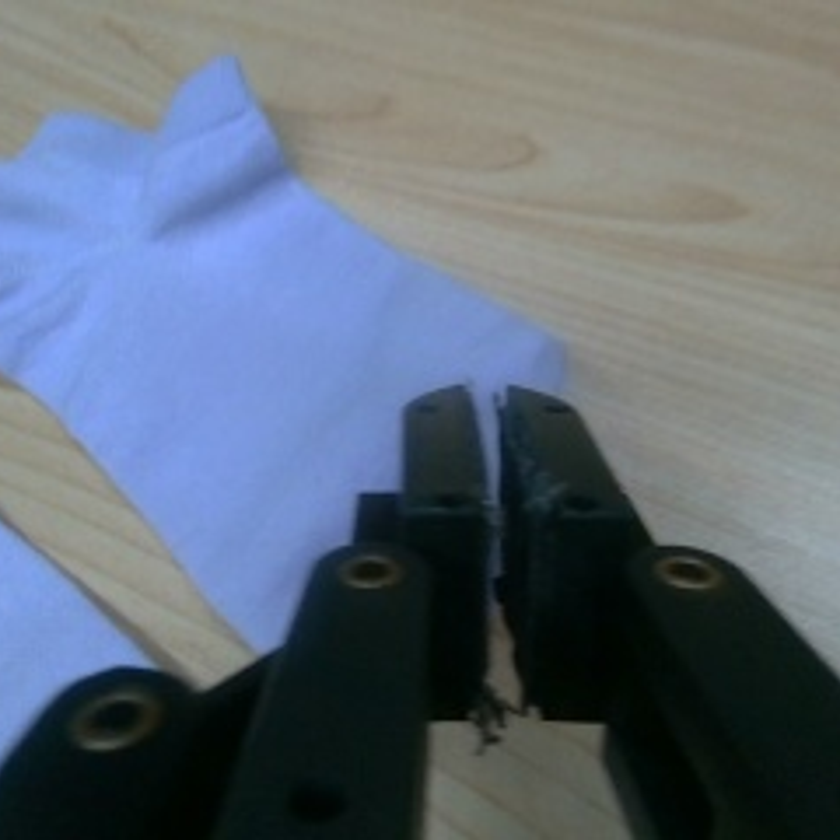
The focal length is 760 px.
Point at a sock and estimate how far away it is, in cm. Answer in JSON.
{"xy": [211, 323], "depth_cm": 17.6}
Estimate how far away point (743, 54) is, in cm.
19.6
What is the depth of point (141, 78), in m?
0.217
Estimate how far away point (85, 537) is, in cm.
16.2
